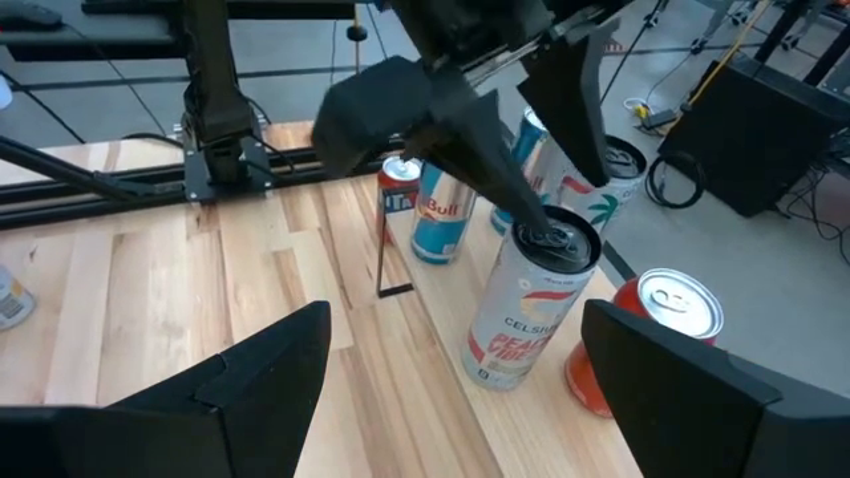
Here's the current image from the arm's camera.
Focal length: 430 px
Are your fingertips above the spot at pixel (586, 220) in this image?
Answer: no
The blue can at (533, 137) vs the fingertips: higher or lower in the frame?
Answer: higher
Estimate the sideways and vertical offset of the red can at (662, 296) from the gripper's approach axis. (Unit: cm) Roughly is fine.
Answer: right by 15 centimetres, down by 7 centimetres
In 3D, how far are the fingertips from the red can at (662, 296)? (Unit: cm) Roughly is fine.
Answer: 22 centimetres
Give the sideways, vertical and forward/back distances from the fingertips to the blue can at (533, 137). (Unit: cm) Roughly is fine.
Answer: right by 9 centimetres, up by 1 centimetre and forward by 29 centimetres
